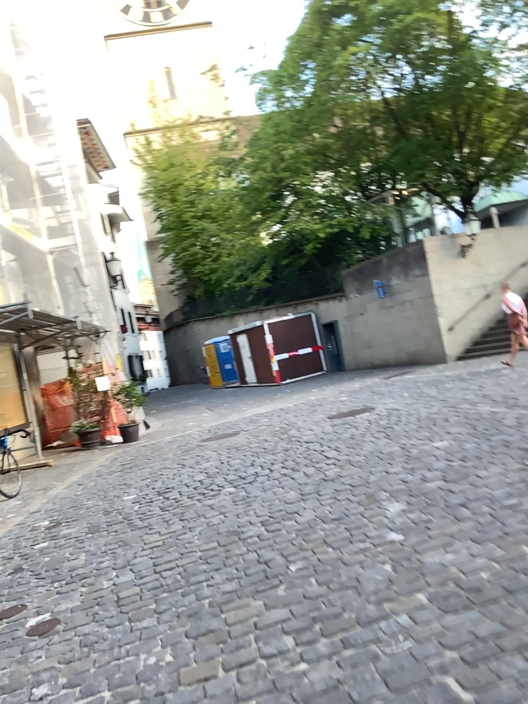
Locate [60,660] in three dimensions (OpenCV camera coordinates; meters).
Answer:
(-0.99, 1.55, 2.87)

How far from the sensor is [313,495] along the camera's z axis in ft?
15.6

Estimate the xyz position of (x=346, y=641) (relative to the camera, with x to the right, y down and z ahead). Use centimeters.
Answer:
(35, 125, 245)

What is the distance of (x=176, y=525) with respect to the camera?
185 inches

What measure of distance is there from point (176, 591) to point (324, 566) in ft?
2.89

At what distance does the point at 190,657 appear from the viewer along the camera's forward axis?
2.63 m

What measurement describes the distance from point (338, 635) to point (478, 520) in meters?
1.37

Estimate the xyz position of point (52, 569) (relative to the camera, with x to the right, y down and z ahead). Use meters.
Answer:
(-1.54, 1.65, 4.27)

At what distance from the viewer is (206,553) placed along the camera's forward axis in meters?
3.92

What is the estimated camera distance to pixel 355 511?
4129 millimetres

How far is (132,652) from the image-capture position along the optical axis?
280cm

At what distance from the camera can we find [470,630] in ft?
7.68

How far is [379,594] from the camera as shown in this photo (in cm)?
280

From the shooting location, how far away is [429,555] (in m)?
3.12
